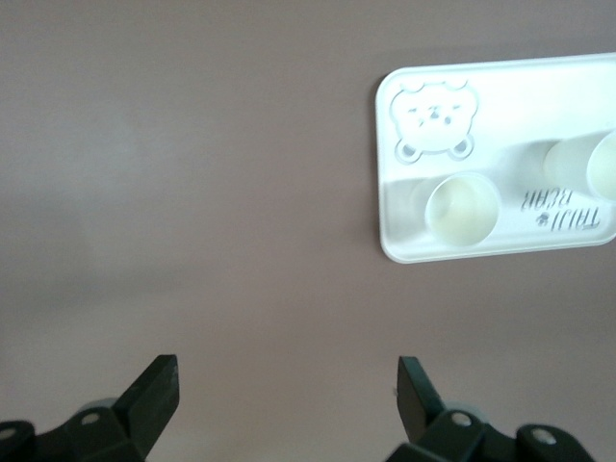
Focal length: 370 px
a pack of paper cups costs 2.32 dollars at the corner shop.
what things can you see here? there's a white tray with a bear face and lettering on it, two white cups, a plain brownish-grey surface and two black gripper fingers.
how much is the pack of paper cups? the pack of paper cups is 2.32 dollars.
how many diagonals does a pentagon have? a pentagon has five diagonals.
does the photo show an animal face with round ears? yes, there's a bear-like face with round ears.
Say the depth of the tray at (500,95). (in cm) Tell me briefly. 42.5 centimetres.
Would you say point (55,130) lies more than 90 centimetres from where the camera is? No.
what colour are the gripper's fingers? black
